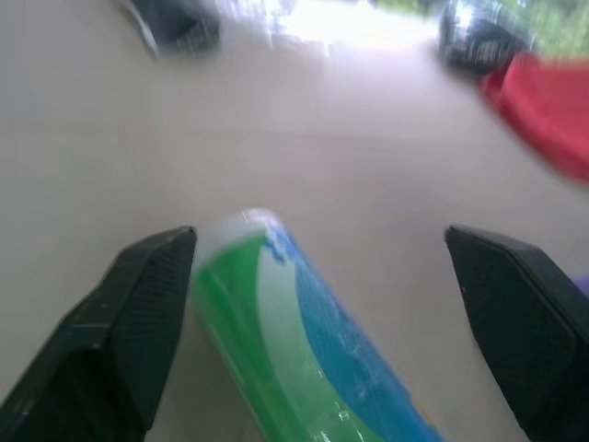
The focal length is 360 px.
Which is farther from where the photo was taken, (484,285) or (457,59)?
(457,59)

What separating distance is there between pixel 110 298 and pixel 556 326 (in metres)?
0.08

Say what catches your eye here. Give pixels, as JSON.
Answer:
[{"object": "can", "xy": [294, 341]}]

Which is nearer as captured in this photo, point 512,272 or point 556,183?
point 512,272

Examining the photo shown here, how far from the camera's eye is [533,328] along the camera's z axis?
6.6 centimetres

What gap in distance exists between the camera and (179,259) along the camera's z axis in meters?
0.09

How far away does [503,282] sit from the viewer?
2.94 inches

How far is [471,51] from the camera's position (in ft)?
1.62

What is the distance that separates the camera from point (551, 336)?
0.204 ft

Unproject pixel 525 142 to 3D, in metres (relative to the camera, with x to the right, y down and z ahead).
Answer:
(0.260, -0.091, 0.405)

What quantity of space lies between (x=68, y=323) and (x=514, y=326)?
0.08m

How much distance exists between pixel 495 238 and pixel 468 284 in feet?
0.05

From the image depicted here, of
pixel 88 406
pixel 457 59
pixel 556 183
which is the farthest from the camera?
pixel 457 59

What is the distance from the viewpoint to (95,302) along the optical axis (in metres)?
0.06

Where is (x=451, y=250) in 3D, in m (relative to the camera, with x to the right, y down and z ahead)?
(0.043, 0.008, 0.099)

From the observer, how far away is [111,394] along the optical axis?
6.2 cm

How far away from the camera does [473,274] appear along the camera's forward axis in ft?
0.28

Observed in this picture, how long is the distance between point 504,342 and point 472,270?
1.9 cm
